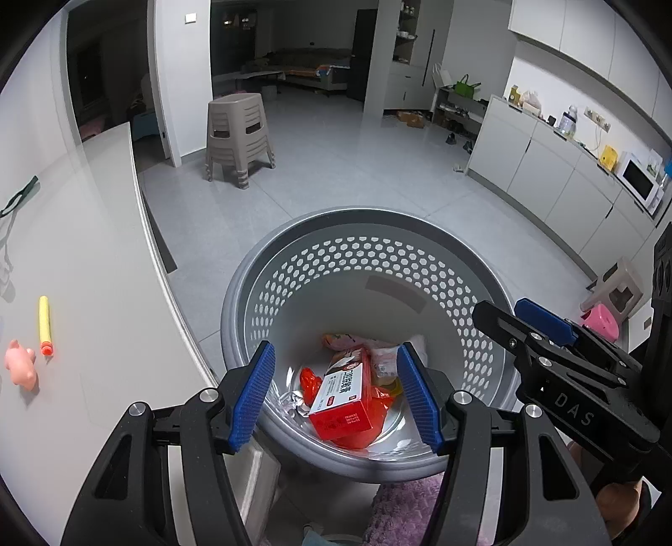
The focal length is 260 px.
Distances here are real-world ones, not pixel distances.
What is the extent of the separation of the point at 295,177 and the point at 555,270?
1977 millimetres

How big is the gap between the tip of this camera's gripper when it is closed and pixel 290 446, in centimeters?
6.6

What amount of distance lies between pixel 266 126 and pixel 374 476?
181.1 cm

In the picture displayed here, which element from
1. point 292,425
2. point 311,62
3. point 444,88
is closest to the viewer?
point 292,425

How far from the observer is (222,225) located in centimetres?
129.5

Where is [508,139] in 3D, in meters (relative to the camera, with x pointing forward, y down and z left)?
(1.480, -1.134, -1.376)

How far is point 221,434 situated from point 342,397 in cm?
18.1

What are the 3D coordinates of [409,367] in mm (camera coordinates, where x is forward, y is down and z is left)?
(99, 35, -30)

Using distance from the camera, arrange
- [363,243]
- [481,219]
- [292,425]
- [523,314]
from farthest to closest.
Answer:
[481,219] > [363,243] > [523,314] > [292,425]

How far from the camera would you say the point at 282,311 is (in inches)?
11.42

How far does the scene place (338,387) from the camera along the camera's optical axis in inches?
9.84

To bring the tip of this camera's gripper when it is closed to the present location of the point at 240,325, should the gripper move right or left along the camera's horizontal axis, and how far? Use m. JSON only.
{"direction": "left", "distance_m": 0.071}

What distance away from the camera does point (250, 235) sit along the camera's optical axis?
49.53 inches

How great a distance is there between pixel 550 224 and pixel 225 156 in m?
2.48

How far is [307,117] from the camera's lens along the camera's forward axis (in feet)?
8.49

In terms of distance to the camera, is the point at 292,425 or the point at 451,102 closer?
the point at 292,425

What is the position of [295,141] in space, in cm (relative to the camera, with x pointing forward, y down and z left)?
(207.7, -127.1, 36.8)

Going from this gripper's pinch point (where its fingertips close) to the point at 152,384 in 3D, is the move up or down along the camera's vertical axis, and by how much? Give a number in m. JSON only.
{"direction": "down", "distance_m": 0.029}

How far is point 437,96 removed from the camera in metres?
2.87

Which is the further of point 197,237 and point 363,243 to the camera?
point 197,237

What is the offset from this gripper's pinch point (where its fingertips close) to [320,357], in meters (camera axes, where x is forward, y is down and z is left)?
(0.284, 0.092, 0.026)

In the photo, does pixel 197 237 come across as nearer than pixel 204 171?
Yes

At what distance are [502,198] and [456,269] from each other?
215.1 centimetres

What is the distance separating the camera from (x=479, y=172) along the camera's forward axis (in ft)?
6.18

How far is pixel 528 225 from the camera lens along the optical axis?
1649 mm

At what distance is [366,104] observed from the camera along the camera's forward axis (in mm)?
2854

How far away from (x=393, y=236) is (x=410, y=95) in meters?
3.67
